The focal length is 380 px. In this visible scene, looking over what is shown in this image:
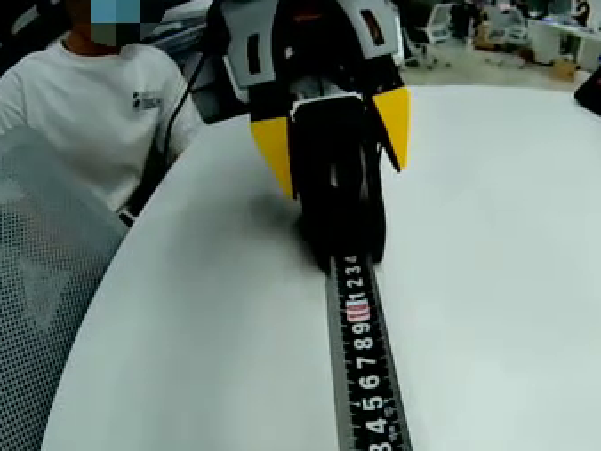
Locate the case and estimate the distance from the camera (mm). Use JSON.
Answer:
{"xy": [340, 183], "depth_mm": 204}

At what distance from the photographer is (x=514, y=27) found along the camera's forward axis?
3.618 meters

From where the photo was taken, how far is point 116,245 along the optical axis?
34.5 centimetres

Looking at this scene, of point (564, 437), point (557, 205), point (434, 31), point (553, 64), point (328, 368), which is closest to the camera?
point (564, 437)

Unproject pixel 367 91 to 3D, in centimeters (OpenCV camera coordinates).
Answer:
(3.4, -8.0, 21.0)

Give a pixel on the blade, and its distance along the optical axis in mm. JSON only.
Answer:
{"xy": [367, 425], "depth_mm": 124}

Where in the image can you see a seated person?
(89, 93)

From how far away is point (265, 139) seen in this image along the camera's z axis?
223mm

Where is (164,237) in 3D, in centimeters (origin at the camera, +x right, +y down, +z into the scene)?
(-11.8, 0.4, 31.4)

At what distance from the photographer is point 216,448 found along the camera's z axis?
0.144m

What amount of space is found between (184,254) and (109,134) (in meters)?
0.828

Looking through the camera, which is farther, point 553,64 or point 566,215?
point 553,64

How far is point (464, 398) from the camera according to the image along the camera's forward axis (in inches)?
5.14

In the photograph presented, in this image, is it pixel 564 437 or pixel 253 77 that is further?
pixel 253 77

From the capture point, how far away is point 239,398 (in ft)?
0.534

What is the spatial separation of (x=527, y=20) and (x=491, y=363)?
489.0 cm

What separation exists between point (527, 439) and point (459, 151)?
270mm

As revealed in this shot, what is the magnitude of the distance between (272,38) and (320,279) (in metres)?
0.149

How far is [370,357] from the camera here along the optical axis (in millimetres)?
152

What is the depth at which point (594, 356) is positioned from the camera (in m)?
0.125
